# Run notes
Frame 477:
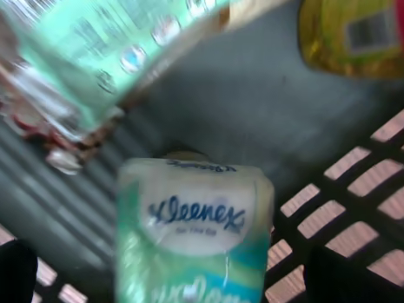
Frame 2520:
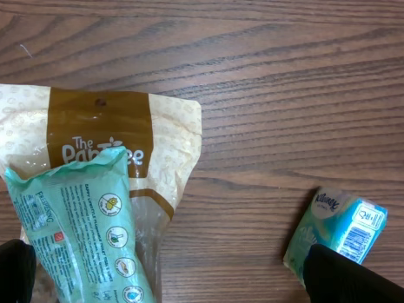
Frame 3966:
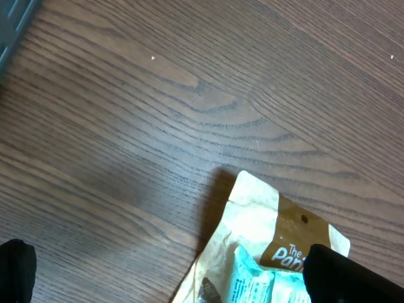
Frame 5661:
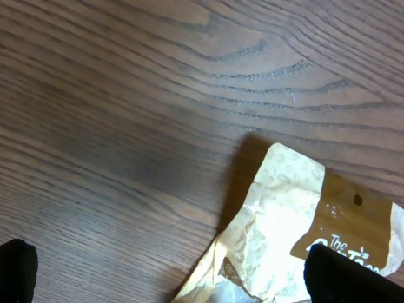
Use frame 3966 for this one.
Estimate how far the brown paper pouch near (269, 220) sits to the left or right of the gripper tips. About 3.2 inches right, I think.
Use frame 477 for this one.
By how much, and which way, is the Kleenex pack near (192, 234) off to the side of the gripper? Around 0.3 inches right.
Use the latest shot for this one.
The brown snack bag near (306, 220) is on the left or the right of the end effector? Right, judging by the image.
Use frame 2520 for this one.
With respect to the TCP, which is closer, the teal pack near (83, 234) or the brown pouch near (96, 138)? The teal pack is the closer one.
